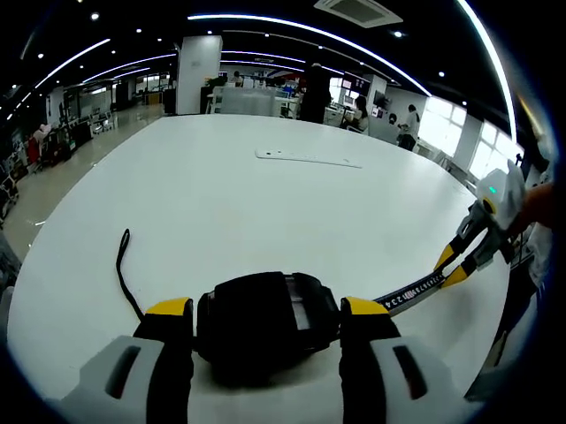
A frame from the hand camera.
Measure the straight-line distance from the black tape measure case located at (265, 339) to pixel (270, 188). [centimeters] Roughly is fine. 26 centimeters.
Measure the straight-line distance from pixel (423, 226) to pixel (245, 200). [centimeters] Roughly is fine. 36 centimeters.
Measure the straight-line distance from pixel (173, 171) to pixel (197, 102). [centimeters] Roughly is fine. 511 centimeters.
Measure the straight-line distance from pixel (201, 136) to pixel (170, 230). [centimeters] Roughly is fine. 40 centimeters.
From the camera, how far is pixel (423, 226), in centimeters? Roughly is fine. 30 centimeters.
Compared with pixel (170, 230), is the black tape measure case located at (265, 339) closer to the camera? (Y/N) Y.
